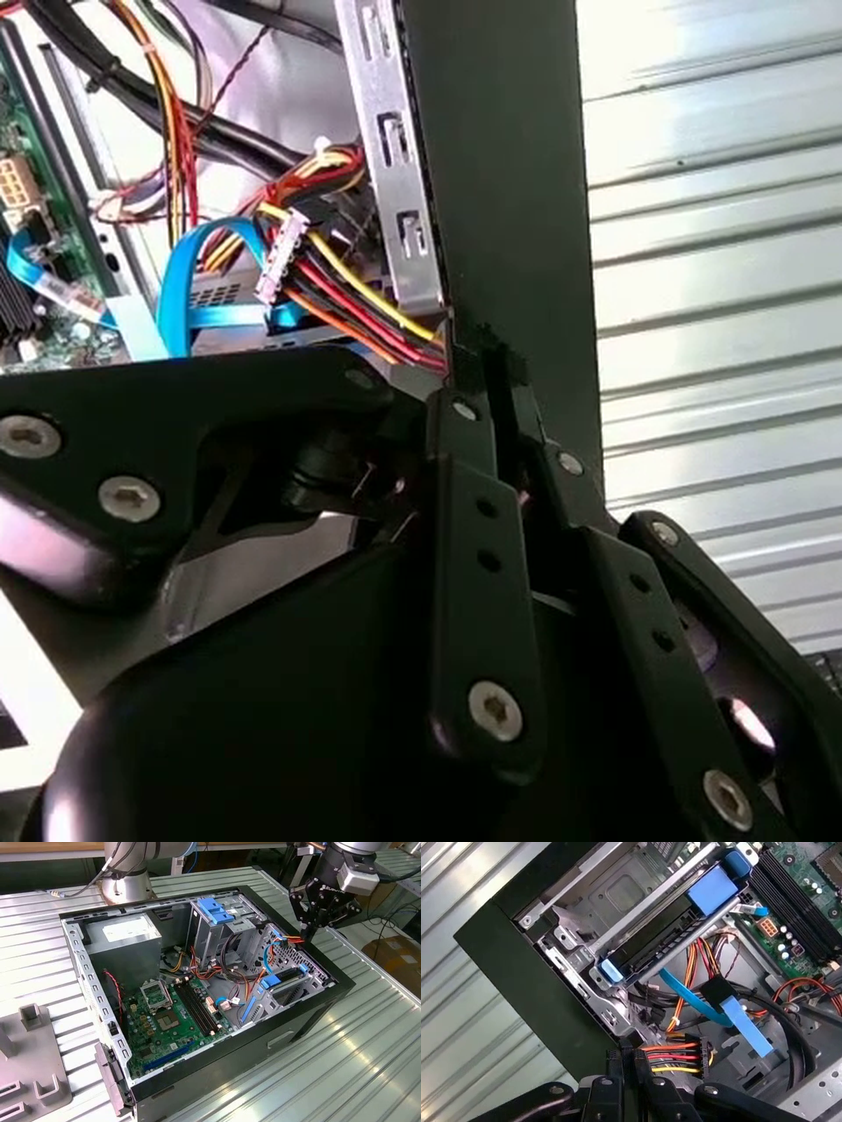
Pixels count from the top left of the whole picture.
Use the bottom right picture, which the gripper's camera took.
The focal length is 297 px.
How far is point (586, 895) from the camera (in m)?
0.346
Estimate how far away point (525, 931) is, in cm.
18.6
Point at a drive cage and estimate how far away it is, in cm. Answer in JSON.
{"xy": [624, 890], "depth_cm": 34.5}
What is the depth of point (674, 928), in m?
0.195
